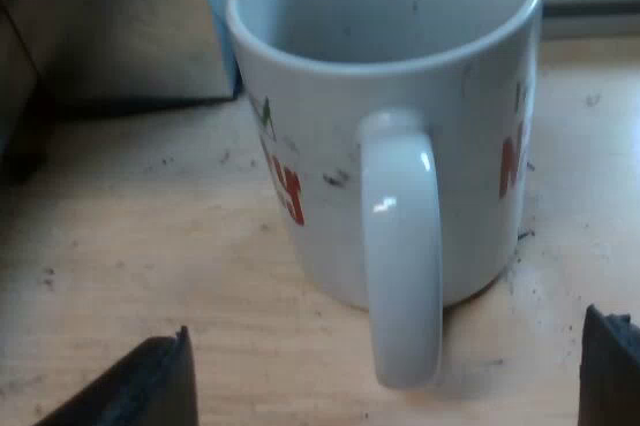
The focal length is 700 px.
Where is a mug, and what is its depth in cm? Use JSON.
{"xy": [386, 105], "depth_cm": 16.7}
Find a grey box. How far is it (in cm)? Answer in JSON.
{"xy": [104, 13], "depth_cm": 27.6}
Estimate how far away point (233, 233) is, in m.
0.256
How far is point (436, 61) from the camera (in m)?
0.164
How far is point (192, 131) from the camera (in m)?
0.296
